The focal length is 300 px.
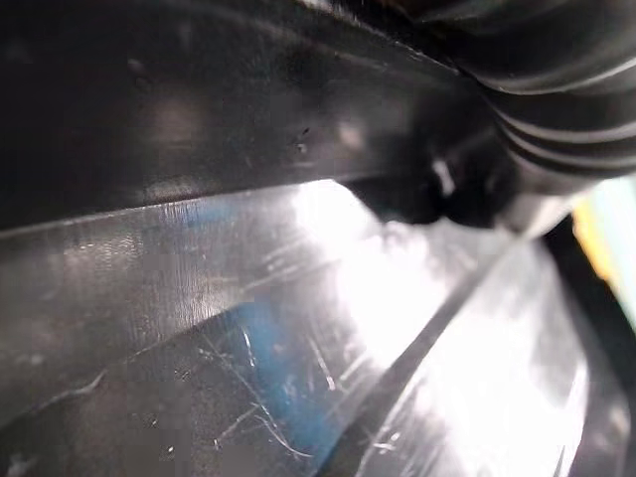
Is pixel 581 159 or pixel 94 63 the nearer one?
pixel 94 63

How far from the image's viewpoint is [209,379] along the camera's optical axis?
67 millimetres

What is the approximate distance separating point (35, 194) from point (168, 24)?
0.041m

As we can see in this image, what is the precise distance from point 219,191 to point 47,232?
37 millimetres

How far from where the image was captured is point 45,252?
0.057 meters

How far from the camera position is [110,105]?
69 mm

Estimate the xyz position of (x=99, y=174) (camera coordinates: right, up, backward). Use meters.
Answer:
(-0.053, 0.017, -0.070)

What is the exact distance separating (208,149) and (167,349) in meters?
0.046

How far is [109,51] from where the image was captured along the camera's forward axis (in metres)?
0.053

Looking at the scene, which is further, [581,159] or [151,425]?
[581,159]

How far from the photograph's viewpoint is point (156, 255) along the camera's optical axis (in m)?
0.069

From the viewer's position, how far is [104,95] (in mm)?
67

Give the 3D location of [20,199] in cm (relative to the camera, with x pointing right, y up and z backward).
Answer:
(-5.8, 0.9, -5.6)

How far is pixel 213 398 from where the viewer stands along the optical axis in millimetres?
65

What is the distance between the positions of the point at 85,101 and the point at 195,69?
30 mm

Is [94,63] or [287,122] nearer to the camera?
[94,63]

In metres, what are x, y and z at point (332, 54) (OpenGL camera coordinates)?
(0.001, 0.039, -0.061)

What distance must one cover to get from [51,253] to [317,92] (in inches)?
2.52

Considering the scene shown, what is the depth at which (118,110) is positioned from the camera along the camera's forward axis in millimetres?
70

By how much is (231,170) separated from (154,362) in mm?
49

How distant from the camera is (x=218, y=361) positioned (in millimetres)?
70
